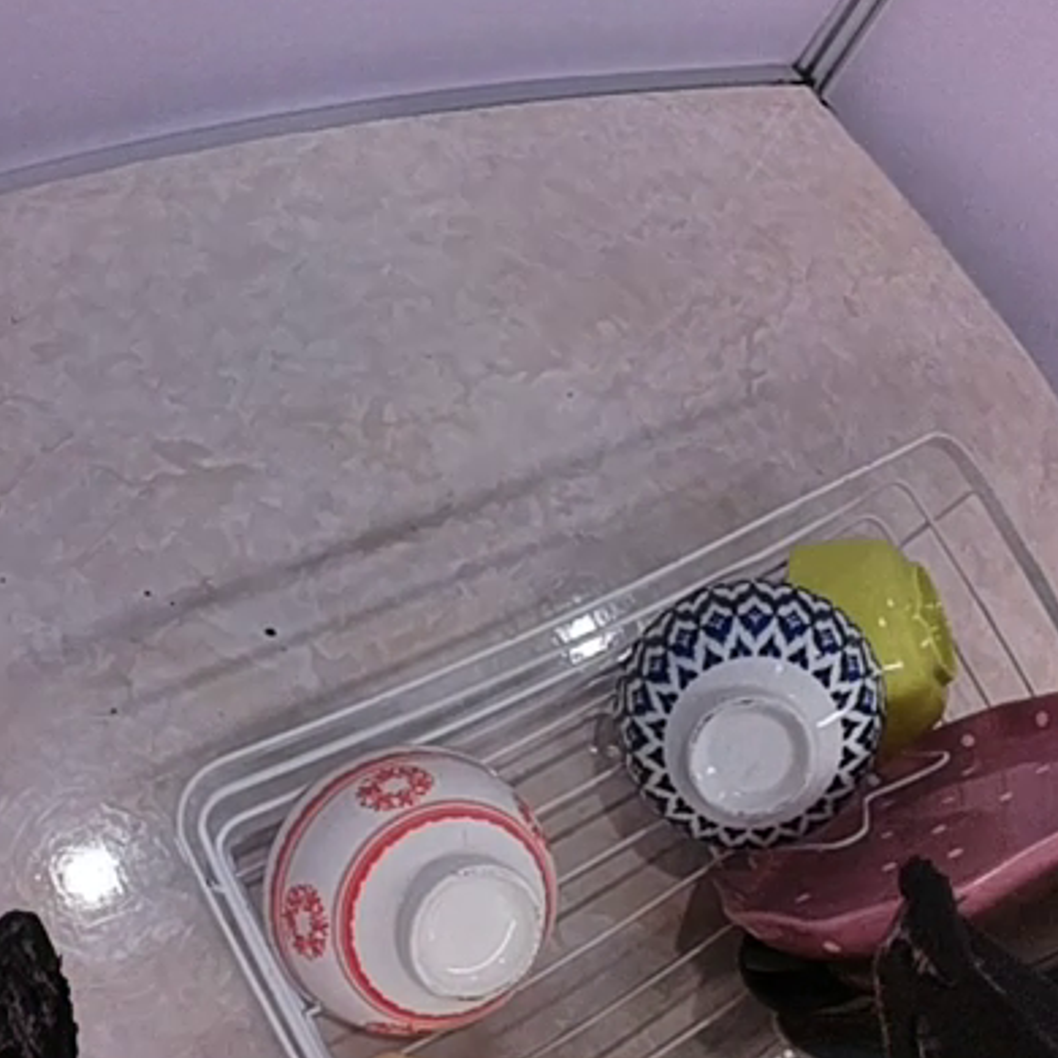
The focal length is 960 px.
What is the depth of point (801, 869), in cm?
33.3
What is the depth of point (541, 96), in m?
0.687
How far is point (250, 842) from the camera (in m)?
0.367
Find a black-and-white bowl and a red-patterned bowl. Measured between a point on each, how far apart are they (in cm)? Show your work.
Black-and-white bowl: at (752, 682), depth ≈ 33.7 cm
Red-patterned bowl: at (408, 872), depth ≈ 29.6 cm
Offset across the image ≈ 13.6 cm
Depth offset = 33.7 - 29.6 = 4.1 cm
Total distance = √(offset across the image² + depth offset²) = √(13.6² + 4.1²) = 14.2 cm
